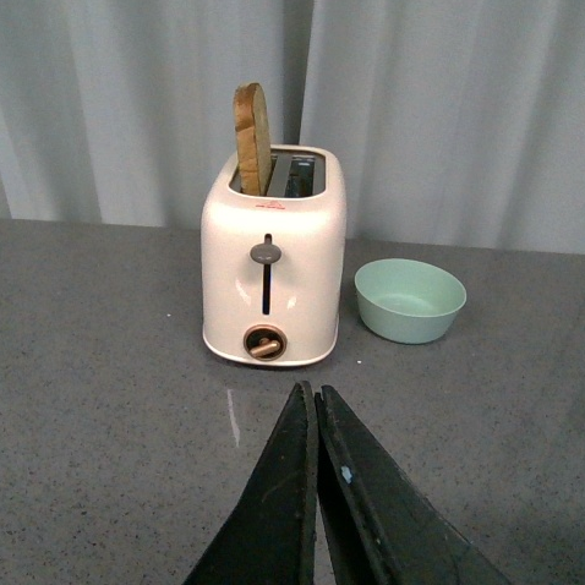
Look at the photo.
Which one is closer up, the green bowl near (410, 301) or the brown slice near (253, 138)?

The nearer one is the brown slice.

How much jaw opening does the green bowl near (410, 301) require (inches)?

Best guess: 4.5 inches.

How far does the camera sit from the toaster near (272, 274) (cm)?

Its depth is about 40.4 centimetres.

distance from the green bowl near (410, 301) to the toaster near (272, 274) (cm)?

Just about 24.8 centimetres.

